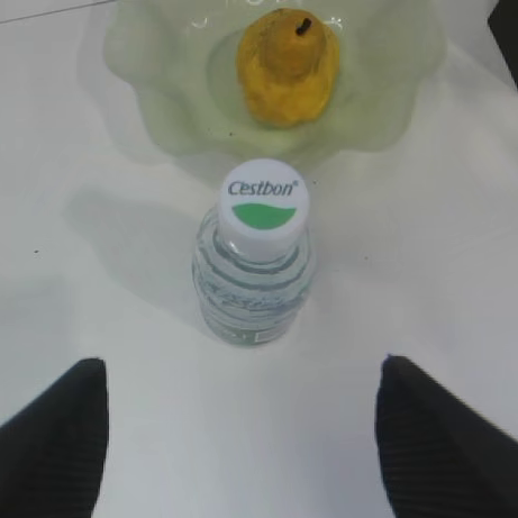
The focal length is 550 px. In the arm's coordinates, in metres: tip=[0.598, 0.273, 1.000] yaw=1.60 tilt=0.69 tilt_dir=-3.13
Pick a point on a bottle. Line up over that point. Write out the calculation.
Bottle: pixel (255, 263)
Where the gripper would land: (231, 424)
Error right in the image ~ 0.007 m
Error up in the image ~ 0.052 m
Image right, in the arm's axes = (cos(yaw), sin(yaw)) = (cos(1.60), sin(1.60)) = (-0.029, 1.000)
Image up, in the arm's axes = (-sin(yaw), cos(yaw)) = (-1.000, -0.029)
Move = error right * image right + error up * image up = 0.007 * (-0.029, 1.000) + 0.052 * (-1.000, -0.029) = (-0.052, 0.005) m
Target = tip + move = (0.598, 0.273) + (-0.052, 0.005) = (0.546, 0.278) m
Length of the move = sqrt((-0.052)**2 + 0.005**2) = 0.052 m
Lined up before moving (within 0.02 m)? 0.052 >= 0.02, so no
